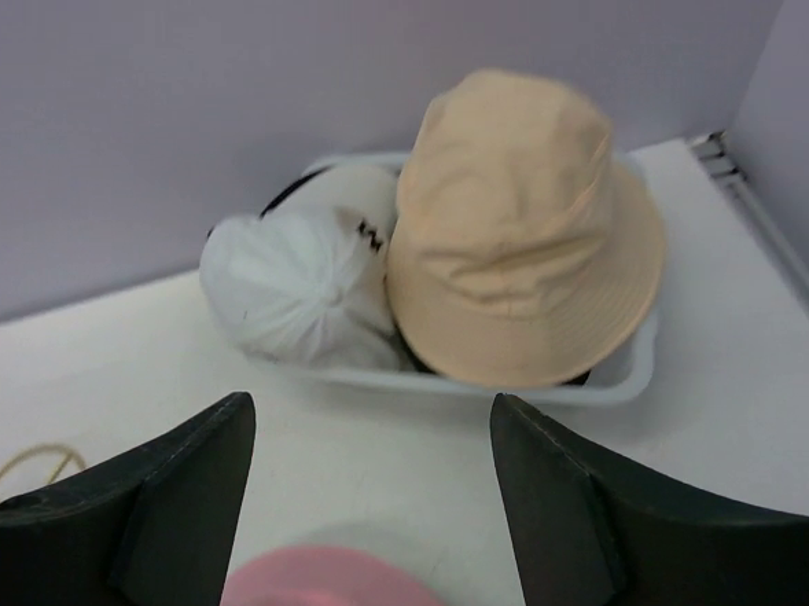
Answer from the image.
Would you say the tan hat near x=526, y=260 is less than 20 cm from the gripper's fingertips? Answer yes or no.
=> No.
Do you know how far the fingertips are from the white cap near x=290, y=278? Report lengths in cm. Leave out the unit.
=> 28.6
Operator question: is the pink hat near x=300, y=603 on the right of the gripper? Answer yes or no.
=> No.
The pink hat near x=300, y=603 — depth? Report lengths in cm. Leave out the unit.
=> 33.4
